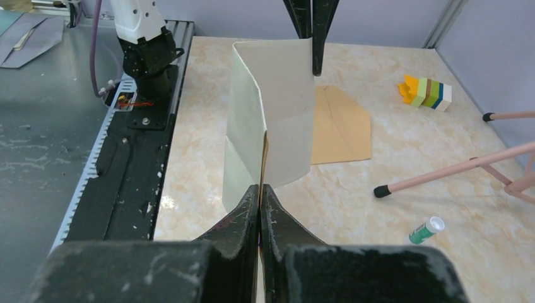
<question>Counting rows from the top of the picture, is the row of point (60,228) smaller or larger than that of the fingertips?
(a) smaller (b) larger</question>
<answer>(b)</answer>
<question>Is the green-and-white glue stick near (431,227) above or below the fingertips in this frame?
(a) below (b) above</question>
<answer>(a)</answer>
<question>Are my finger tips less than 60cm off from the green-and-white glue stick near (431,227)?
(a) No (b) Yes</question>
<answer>(b)</answer>
